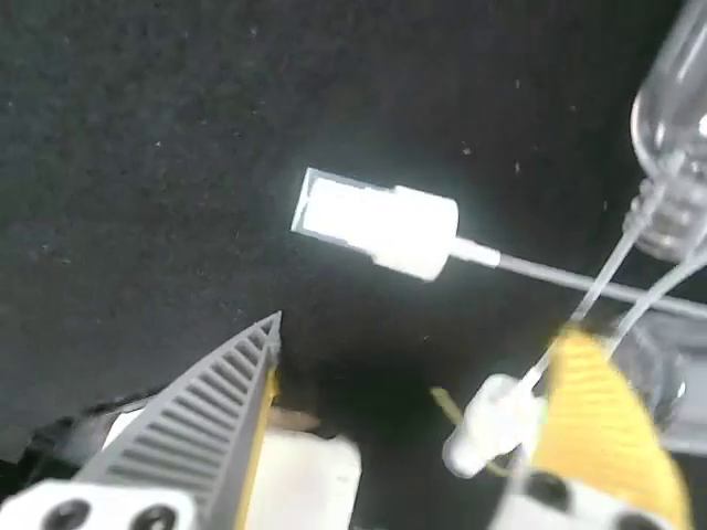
Operator: Okay, how far behind the spot at pixel x=405, y=53 does the long thin dip tube located at x=541, y=272 sit?
Options: 1.7 centimeters | 3.7 centimeters
Robot: 3.7 centimeters
Operator: I need to know if the spot at pixel x=23, y=86 is closer than 20 centimeters to the camera.
Options: Yes | No
Robot: Yes
Operator: Is the spot at pixel x=409, y=364 more in the foreground than the spot at pixel x=578, y=220?
Options: Yes | No
Robot: No
Operator: What is the direct line distance between the spot at pixel x=53, y=476 and the long thin dip tube located at x=541, y=272?
Options: 21.0 centimeters | 44.7 centimeters | 95.2 centimeters
Robot: 21.0 centimeters
Operator: What depth does the camera see the spot at pixel x=53, y=476 at?
Options: 21.1 centimeters | 43.4 centimeters | 89.3 centimeters | 10.2 centimeters
Robot: 21.1 centimeters
